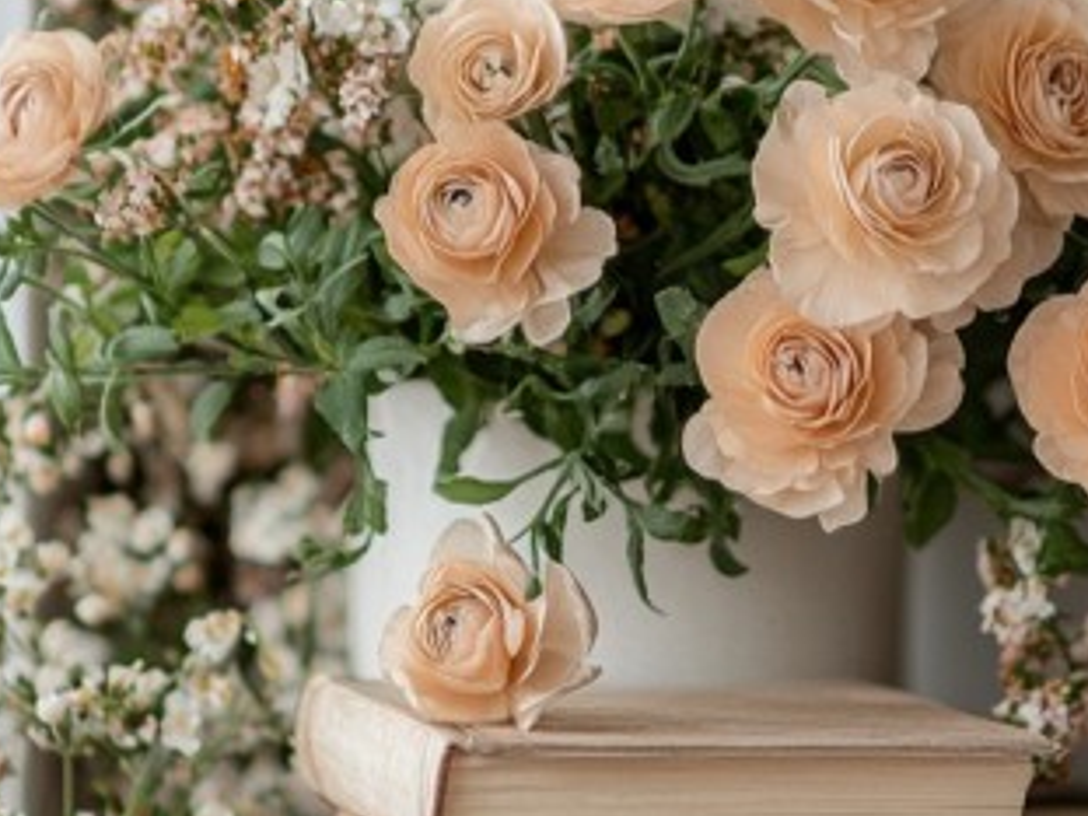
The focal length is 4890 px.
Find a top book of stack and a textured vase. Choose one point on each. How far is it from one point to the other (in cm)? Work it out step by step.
Top book of stack: at (676, 775), depth ≈ 103.5 cm
Textured vase: at (683, 586), depth ≈ 111.4 cm
Offset across the image ≈ 3.7 cm
Depth offset = 111.4 - 103.5 = 7.9 cm
Distance = sqrt(offset across the image^2 + depth offset^2) = sqrt(3.7^2 + 7.9^2) = 8.7 cm
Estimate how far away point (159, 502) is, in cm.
121.5
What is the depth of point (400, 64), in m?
1.07
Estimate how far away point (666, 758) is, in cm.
103.2
